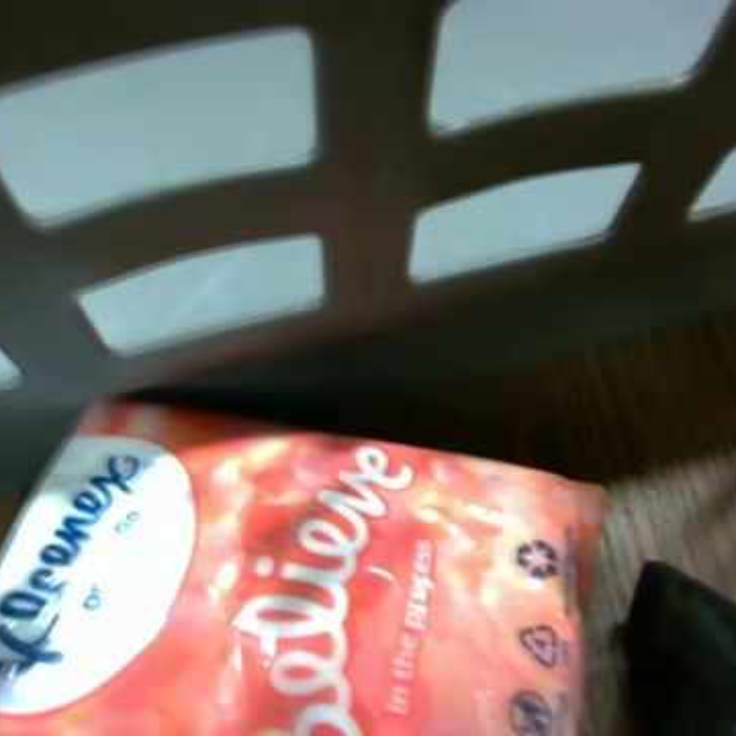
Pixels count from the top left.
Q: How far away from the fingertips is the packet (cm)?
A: 1.7 cm
